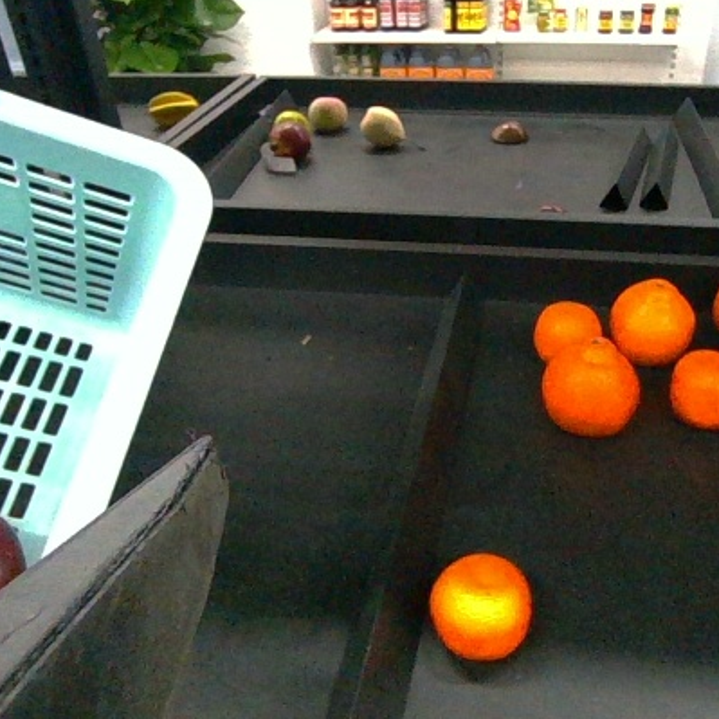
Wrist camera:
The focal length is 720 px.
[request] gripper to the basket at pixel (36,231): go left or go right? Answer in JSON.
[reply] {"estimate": "left"}
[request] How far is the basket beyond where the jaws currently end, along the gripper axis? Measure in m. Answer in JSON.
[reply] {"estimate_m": 0.315}
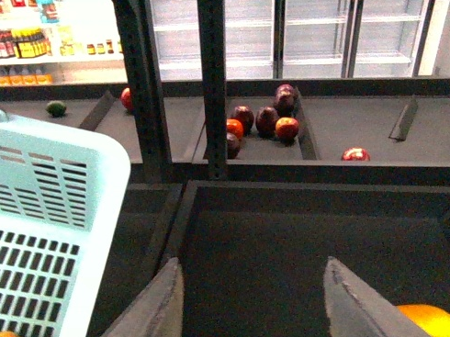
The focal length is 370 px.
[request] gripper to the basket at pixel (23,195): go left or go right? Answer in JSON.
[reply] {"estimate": "left"}
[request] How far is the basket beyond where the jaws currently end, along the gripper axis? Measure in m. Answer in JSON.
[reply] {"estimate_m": 0.279}
